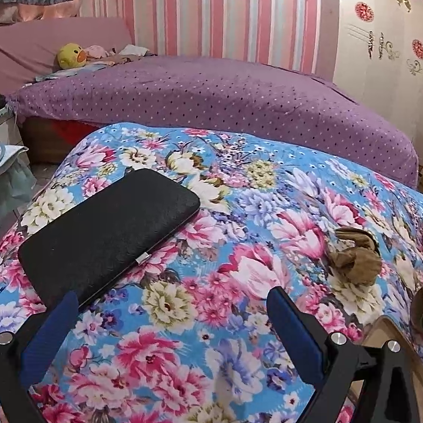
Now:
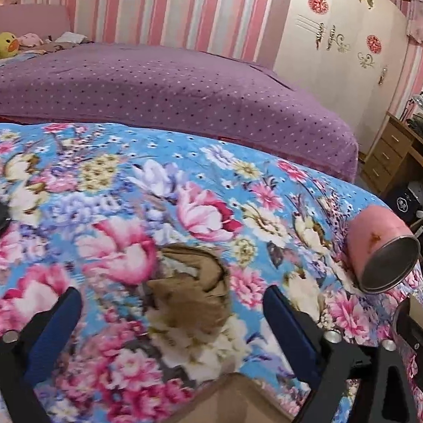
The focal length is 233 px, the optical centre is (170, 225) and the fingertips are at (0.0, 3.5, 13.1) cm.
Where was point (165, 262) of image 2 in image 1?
[330, 243]
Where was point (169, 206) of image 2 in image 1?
[320, 204]
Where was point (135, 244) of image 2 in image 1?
[310, 230]
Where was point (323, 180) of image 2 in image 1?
[404, 190]
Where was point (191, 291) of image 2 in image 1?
[368, 254]
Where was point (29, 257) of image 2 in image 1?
[232, 237]
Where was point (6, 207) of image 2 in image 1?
[195, 195]
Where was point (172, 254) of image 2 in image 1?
[343, 234]
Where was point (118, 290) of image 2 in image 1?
[308, 262]
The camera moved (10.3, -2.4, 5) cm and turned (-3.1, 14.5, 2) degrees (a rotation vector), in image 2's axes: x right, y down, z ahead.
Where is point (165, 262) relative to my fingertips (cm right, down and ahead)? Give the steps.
Match in image 1: (330, 243)
Lens distortion: too large to triangulate
Depth ~ 16.1 cm
Right of the camera = (x - centre x) * depth / focal length = (165 - 170) * 16.1 / 233 = -0.3 cm
Down from the camera = (y - centre y) * depth / focal length = (262 - 225) * 16.1 / 233 = 2.6 cm
From the fingertips = (right, down, depth) - fingertips = (-0.3, 2.6, 16.1) - (0.0, 3.5, 13.1) = (-0.3, -0.9, 3.0) cm
Between the fingers? no
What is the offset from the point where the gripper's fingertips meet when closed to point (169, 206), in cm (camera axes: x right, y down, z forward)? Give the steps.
Match in image 1: (320, 204)
Lens distortion: too large to triangulate
Depth ~ 19.3 cm
Right of the camera = (x - centre x) * depth / focal length = (169 - 170) * 19.3 / 233 = -0.1 cm
Down from the camera = (y - centre y) * depth / focal length = (206 - 225) * 19.3 / 233 = -1.6 cm
From the fingertips = (right, down, depth) - fingertips = (-0.1, -1.6, 19.3) - (0.0, 3.5, 13.1) = (-0.1, -5.1, 6.2) cm
Between the fingers? no
